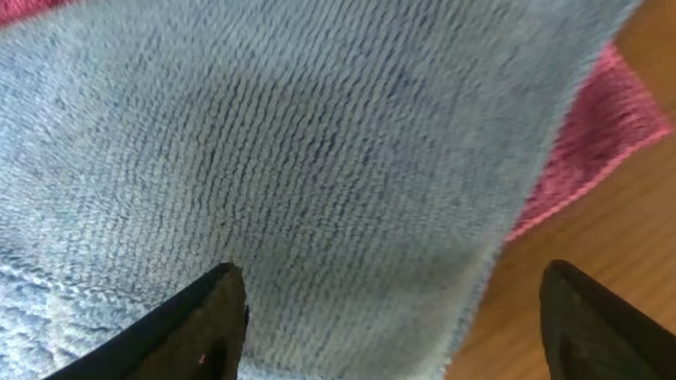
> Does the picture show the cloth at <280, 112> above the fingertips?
Yes.
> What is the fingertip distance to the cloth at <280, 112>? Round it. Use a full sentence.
Distance from the claw tips to the cloth at <280, 112> is estimated at 2 inches.
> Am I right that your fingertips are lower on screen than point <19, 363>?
No.
